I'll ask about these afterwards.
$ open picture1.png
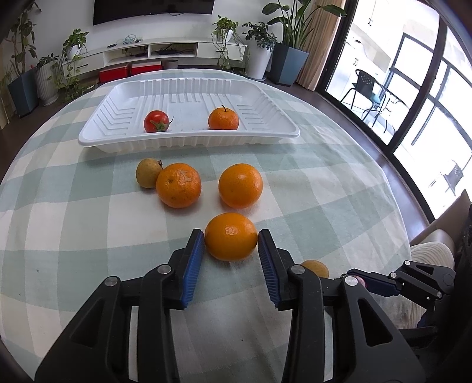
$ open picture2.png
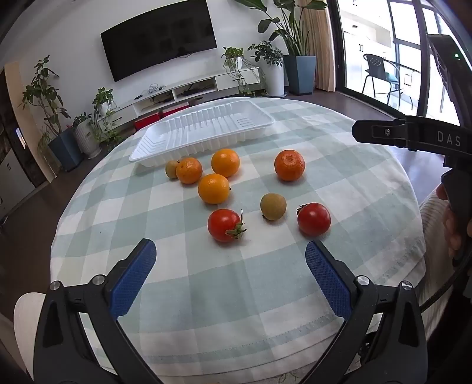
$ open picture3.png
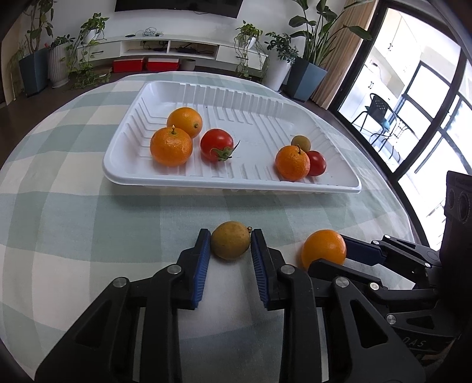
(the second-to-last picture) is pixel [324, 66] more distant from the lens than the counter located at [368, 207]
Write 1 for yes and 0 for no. 1
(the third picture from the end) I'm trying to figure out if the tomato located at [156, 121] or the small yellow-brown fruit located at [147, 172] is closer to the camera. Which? the small yellow-brown fruit
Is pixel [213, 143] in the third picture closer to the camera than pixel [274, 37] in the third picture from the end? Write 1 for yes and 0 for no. 1
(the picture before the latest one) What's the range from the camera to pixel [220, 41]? 1.809 m
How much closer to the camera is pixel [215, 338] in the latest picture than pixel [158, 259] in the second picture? 0.093 m
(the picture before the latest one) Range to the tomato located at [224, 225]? 0.174 m
